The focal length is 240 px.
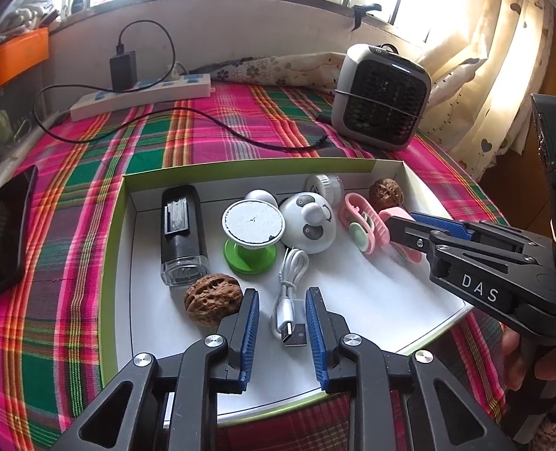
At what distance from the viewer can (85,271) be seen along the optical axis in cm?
11.9

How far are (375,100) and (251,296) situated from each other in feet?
0.859

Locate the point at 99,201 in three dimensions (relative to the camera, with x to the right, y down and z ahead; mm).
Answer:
(-150, -22, 159)

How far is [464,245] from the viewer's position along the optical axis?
0.095m

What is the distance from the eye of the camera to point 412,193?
19.6cm

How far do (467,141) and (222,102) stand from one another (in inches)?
32.08

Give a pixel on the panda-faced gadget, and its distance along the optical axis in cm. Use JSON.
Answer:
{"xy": [312, 226], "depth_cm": 14.6}

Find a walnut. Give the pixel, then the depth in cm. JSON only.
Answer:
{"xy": [213, 298], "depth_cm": 10.2}

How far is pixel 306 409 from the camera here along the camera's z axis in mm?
93

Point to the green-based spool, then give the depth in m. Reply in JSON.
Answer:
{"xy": [251, 238], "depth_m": 0.118}

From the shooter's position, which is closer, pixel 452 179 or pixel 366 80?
pixel 366 80

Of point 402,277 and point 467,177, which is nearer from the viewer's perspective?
point 402,277

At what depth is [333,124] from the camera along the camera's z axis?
11.20 inches

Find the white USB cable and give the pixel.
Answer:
(287, 292)

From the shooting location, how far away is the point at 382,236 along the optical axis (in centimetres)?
15.8

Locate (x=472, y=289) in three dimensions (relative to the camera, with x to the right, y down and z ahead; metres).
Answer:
(0.083, 0.026, 0.073)

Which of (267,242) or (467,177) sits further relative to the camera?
(467,177)

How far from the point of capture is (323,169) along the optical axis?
182 millimetres

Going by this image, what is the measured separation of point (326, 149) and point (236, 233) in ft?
0.591

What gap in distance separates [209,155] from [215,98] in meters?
0.183

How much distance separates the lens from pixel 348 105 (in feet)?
0.827
